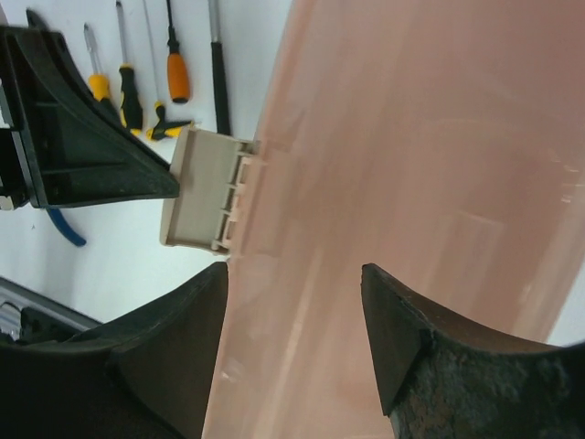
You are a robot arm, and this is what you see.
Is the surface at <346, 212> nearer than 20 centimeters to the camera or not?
No
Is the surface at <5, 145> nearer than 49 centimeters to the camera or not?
Yes
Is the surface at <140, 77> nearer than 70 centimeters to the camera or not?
Yes
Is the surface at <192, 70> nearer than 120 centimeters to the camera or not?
Yes
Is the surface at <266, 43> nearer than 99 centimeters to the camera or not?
Yes
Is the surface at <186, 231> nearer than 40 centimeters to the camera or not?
Yes
